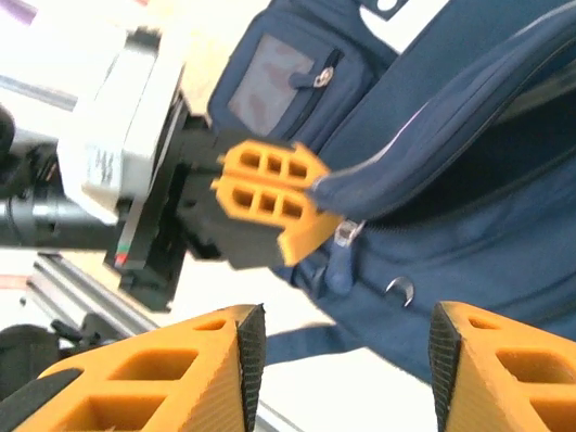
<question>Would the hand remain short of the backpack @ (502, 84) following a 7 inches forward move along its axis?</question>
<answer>No</answer>
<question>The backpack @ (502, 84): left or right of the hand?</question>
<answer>Right</answer>
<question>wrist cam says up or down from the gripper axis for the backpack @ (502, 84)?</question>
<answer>Up</answer>
